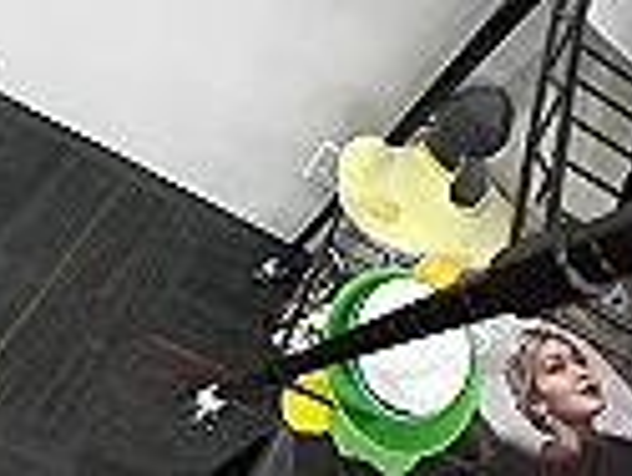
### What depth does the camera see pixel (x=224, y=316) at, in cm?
112.4 centimeters.

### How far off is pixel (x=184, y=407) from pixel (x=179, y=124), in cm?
61.0 centimeters.

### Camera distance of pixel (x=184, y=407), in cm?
102.0 centimeters.

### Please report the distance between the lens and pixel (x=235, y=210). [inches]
42.1 inches.

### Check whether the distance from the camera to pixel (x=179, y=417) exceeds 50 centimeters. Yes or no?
Yes.

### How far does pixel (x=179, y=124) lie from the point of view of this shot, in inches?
33.8 inches.

